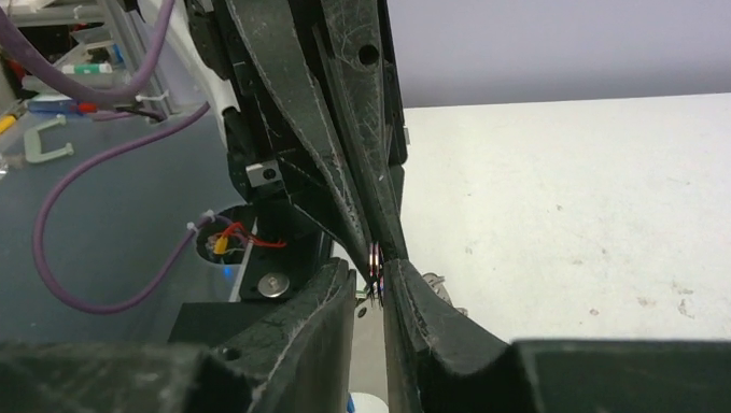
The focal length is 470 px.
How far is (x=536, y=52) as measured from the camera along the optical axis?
0.67m

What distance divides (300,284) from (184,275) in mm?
127

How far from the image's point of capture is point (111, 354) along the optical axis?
3.4 cm

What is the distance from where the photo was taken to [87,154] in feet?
2.19

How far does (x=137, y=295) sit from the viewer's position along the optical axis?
457 mm

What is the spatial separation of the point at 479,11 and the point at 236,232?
1.431ft

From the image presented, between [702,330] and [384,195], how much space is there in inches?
14.39

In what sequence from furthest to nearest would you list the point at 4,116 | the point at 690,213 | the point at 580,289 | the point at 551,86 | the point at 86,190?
the point at 4,116 → the point at 551,86 → the point at 86,190 → the point at 690,213 → the point at 580,289

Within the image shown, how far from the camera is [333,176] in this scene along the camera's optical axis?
0.533ft

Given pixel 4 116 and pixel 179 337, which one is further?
pixel 4 116

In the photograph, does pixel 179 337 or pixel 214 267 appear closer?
pixel 179 337

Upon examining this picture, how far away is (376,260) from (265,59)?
3.22 inches

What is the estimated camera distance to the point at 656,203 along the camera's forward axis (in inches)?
19.48

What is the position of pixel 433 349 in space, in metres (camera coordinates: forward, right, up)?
(0.077, 0.011, -0.024)

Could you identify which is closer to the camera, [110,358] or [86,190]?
[110,358]

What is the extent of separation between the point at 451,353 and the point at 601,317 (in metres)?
0.38

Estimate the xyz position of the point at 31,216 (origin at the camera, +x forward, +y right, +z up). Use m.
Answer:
(0.575, -0.408, -0.013)

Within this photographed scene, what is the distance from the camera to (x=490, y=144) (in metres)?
0.60

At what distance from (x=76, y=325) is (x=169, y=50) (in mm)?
430

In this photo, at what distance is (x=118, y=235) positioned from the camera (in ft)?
1.75

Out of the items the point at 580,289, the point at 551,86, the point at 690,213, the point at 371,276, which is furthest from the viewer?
the point at 551,86

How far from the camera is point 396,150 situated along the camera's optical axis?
216mm

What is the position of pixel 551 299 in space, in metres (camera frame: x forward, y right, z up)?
(0.416, 0.168, -0.084)
